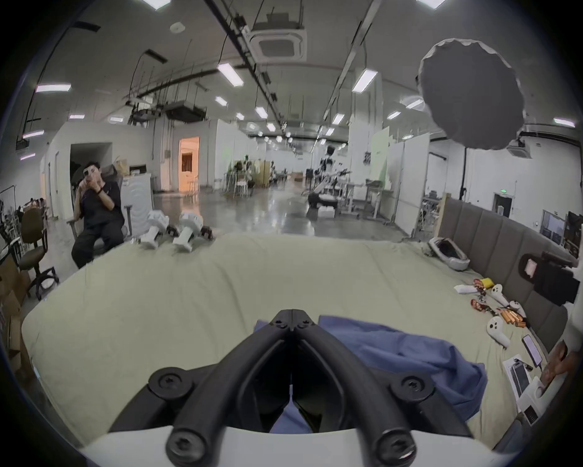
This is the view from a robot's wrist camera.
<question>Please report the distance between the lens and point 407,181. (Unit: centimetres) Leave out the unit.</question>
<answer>267.9</answer>
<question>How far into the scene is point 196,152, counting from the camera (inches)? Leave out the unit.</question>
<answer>233.8</answer>
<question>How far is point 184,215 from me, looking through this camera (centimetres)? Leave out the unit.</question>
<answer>71.8</answer>
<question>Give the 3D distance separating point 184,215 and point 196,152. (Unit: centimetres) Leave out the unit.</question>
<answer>695.0</answer>
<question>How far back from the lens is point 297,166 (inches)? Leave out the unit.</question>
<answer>266.5</answer>
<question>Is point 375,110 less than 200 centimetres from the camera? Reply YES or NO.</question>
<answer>NO</answer>
